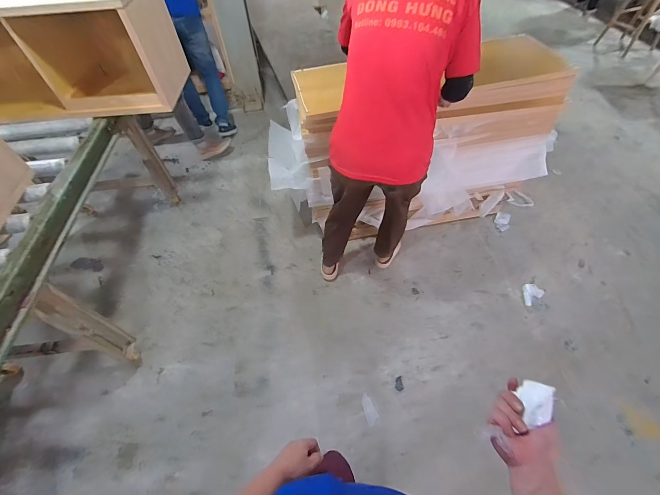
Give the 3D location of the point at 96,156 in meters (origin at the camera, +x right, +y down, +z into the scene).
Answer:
(-0.989, -0.384, 1.333)

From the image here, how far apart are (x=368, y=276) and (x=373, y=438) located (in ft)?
2.442

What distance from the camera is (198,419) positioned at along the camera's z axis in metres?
1.277

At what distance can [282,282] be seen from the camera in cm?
169.2

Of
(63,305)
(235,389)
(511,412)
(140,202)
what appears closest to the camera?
(511,412)

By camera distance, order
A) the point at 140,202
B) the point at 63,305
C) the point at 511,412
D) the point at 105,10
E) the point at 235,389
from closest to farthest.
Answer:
the point at 511,412 < the point at 63,305 < the point at 235,389 < the point at 105,10 < the point at 140,202

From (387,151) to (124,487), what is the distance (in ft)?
4.862

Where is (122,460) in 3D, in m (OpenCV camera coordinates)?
(-0.781, 0.800, 1.181)

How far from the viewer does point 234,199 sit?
2.105 metres

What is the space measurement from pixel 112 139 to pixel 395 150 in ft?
4.516

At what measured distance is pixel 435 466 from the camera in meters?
1.164

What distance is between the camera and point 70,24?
1495 mm

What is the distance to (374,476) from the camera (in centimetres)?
115.4

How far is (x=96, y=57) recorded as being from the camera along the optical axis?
1597 millimetres

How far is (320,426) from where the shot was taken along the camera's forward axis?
1.247 metres

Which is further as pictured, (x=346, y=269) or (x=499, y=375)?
(x=346, y=269)

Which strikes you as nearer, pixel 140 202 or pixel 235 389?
pixel 235 389

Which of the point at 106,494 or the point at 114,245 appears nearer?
the point at 106,494

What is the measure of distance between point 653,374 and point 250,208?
7.032ft

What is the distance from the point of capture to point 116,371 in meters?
1.398

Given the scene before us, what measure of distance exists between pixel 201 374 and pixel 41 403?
0.660 m

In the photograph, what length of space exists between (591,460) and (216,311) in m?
1.756

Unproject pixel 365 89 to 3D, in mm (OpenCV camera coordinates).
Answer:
(105, -462, 919)
